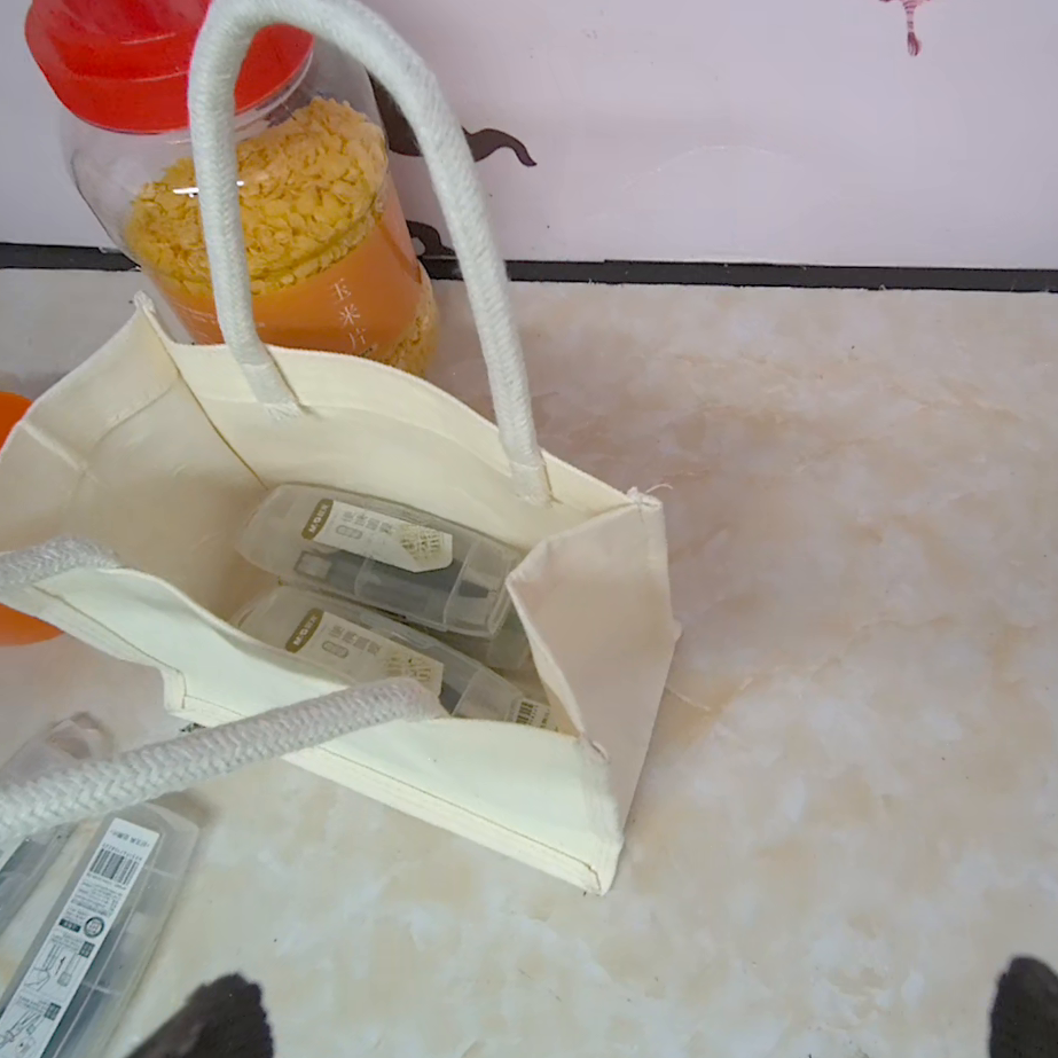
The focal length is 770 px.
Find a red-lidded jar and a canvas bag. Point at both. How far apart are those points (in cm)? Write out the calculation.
Red-lidded jar: pixel (117, 4), depth ≈ 30.4 cm
Canvas bag: pixel (148, 452), depth ≈ 32.2 cm
Difference across the image ≈ 16.2 cm
Depth difference = 32.2 - 30.4 = 1.8 cm
Straight-line distance = sqrt(difference across the image^2 + depth difference^2) = sqrt(16.2^2 + 1.8^2) = 16.3 cm
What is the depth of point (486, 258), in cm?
20.4
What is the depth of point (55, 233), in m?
0.553
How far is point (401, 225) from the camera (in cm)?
41.6
